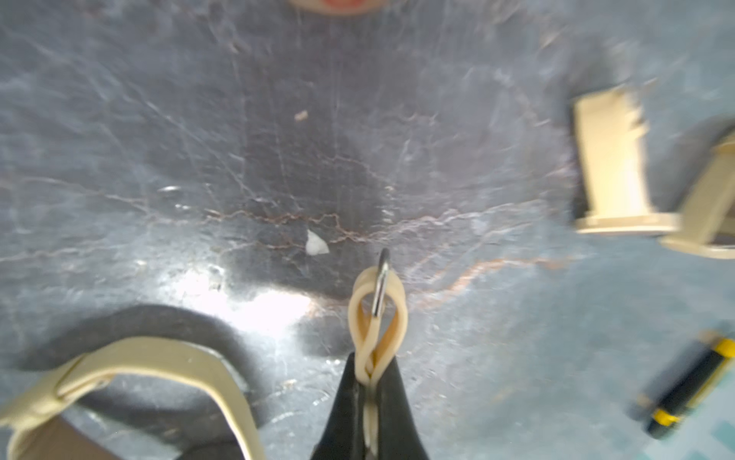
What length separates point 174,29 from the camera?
0.204ft

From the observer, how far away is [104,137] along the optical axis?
6.5cm

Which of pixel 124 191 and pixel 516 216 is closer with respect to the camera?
pixel 124 191

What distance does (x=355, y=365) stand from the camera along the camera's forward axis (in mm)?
81

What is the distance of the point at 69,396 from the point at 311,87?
106mm

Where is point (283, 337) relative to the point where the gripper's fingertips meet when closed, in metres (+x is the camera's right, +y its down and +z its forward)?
(-0.036, -0.007, 0.010)

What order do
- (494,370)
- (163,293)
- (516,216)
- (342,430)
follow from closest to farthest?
(342,430), (163,293), (516,216), (494,370)

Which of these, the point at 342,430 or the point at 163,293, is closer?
the point at 342,430

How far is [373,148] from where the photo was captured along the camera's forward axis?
88 mm

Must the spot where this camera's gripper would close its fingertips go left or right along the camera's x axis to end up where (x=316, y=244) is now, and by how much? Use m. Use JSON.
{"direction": "left", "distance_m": 0.020}

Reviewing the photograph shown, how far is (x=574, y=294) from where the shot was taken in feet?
0.540

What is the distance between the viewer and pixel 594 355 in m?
0.208

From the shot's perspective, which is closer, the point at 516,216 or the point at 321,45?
the point at 321,45

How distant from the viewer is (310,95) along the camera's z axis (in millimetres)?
76

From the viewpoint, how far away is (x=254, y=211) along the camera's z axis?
83 millimetres

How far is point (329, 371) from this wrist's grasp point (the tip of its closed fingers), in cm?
3.4

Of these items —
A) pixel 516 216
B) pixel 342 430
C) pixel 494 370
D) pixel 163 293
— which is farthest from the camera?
pixel 494 370

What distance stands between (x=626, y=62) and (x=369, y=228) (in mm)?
129

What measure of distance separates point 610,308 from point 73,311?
28.8cm

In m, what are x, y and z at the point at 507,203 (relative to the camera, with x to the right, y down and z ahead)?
(0.062, -0.008, 0.117)

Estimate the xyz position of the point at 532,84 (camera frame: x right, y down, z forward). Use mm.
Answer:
(62, -50, 99)

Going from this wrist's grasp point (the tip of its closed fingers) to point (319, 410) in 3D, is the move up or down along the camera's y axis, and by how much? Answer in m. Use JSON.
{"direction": "down", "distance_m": 0.036}

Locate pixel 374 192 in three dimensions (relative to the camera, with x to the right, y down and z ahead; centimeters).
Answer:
(0.1, -1.1, 9.4)

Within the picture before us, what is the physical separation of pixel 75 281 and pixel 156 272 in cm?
2.0

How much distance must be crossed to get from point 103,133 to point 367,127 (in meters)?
0.070

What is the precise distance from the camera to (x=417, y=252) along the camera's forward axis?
0.111 metres

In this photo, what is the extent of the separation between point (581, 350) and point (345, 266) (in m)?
0.211
